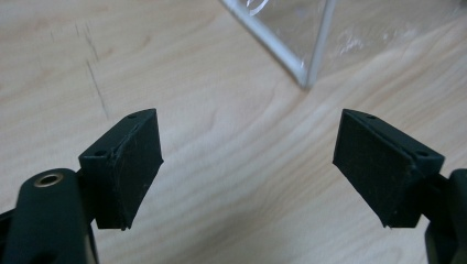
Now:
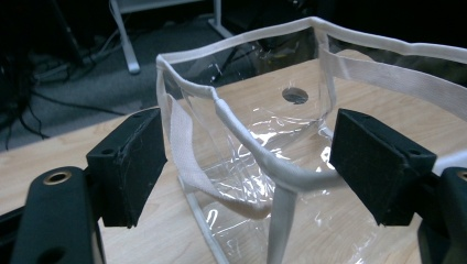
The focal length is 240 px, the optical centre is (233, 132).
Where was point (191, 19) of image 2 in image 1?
out of view
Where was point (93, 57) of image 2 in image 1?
out of view
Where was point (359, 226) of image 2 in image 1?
[413, 12]
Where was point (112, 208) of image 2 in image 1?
on the gripper
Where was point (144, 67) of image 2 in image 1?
out of view
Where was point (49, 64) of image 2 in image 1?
out of view
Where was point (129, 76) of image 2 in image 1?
out of view
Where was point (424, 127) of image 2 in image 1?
out of view
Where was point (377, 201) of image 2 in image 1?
on the gripper
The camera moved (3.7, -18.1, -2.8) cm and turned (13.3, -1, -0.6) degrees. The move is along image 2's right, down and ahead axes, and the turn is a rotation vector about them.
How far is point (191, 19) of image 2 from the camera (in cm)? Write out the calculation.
Same point in image 1: out of view, so can't triangulate
Estimated depth ≈ 219.1 cm
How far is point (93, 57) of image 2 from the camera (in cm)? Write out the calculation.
Same point in image 1: out of view, so can't triangulate
Estimated depth ≈ 171.7 cm
